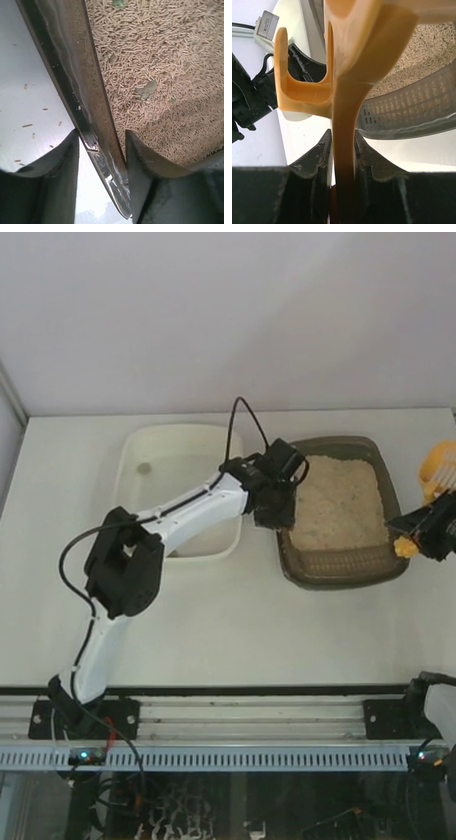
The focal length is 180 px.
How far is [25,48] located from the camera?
0.160 meters

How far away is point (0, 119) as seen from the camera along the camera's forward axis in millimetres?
176

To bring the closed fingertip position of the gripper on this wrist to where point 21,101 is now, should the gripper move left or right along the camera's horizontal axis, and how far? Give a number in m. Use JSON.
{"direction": "left", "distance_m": 0.082}

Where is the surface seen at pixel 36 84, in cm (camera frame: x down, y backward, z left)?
(-2.7, -17.5, 7.4)

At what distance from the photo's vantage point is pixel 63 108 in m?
0.192

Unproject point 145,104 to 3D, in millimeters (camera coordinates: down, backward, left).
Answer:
(-8, -205, -38)

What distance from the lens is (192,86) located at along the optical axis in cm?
21.6

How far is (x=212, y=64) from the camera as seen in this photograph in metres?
0.213

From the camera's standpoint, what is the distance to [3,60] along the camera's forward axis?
0.521 ft

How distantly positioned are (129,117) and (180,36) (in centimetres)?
10.1

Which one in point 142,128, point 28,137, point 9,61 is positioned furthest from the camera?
point 142,128

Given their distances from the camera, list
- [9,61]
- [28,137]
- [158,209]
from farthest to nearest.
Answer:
[28,137] > [9,61] > [158,209]

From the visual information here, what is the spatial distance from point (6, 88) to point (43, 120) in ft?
0.157

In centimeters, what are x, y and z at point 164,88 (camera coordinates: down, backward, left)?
(-2.6, -20.7, -5.9)

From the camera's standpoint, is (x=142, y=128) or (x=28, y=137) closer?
(x=28, y=137)

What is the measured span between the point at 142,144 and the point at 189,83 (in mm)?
136

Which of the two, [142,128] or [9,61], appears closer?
[9,61]

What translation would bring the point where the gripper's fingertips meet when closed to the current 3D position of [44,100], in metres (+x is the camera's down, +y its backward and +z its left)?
(-0.030, -0.033, 0.062)

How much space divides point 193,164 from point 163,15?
0.202m

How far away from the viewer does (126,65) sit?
0.186m

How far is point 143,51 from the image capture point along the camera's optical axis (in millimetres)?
187

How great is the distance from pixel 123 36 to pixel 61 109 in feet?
0.319

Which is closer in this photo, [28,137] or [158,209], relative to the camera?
[158,209]

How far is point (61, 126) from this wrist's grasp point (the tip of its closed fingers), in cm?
6.9

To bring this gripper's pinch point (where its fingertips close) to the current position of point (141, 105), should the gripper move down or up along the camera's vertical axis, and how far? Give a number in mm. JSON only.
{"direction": "up", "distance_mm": 26}

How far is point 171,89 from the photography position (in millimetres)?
209

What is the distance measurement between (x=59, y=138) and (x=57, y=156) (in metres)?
0.118
